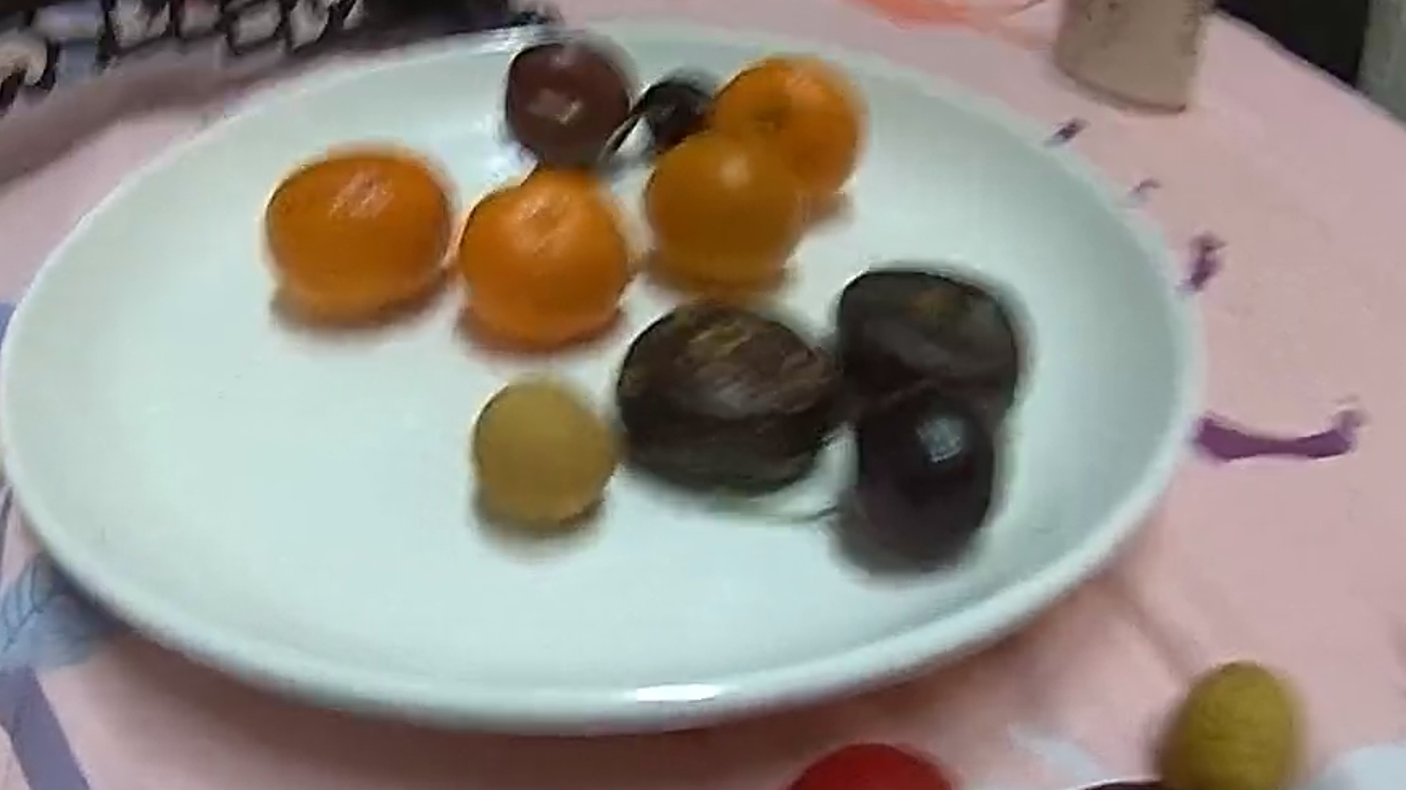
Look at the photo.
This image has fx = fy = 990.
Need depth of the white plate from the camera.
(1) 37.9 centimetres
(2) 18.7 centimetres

(2) 18.7 centimetres

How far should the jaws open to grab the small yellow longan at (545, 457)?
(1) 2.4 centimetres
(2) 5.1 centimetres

(1) 2.4 centimetres

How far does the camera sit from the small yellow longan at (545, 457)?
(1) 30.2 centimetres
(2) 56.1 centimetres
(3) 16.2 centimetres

(3) 16.2 centimetres

